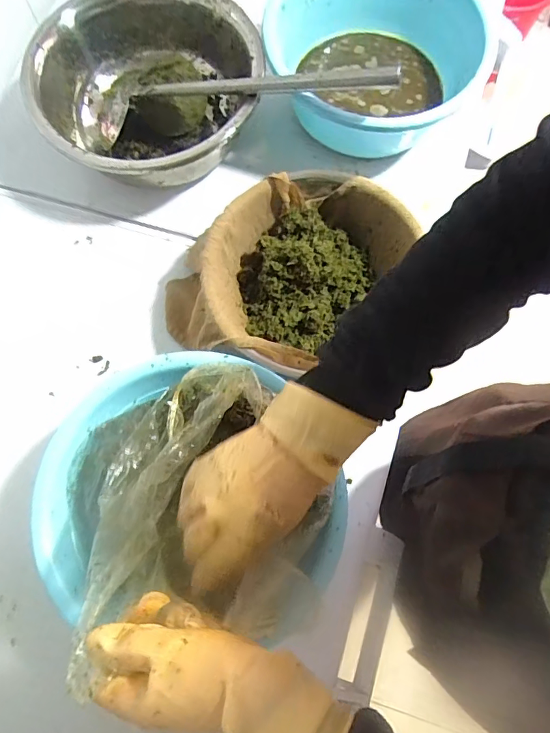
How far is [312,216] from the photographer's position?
0.657m

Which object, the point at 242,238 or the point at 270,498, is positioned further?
the point at 242,238

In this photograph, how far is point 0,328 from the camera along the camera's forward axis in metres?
0.681

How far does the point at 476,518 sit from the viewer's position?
40.5cm

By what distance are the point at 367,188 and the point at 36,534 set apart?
1.946 ft

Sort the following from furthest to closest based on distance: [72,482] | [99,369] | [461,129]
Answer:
[461,129] > [99,369] > [72,482]

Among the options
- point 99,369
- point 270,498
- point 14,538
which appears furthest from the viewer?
point 99,369

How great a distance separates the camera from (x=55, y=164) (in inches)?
30.01

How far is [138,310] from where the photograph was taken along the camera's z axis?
71.1 cm

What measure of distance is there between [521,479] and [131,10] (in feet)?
2.982

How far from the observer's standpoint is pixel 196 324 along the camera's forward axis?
0.656 metres

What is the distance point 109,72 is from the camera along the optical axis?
0.792 m

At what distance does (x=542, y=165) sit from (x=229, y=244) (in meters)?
0.407

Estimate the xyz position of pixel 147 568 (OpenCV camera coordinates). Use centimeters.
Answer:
(-11.8, 18.8, 40.6)

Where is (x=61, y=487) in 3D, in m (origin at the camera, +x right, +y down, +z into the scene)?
(-0.248, 0.142, 0.515)

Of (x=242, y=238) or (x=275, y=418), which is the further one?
(x=242, y=238)

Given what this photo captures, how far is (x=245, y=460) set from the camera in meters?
0.363

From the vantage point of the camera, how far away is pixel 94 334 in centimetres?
69.8

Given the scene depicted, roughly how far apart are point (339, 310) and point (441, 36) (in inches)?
20.39

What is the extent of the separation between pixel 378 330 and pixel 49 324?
0.538 metres

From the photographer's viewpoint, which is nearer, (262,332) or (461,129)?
(262,332)

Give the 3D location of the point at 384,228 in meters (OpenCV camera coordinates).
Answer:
(0.155, -0.193, 0.659)

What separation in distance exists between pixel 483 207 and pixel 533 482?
232 millimetres
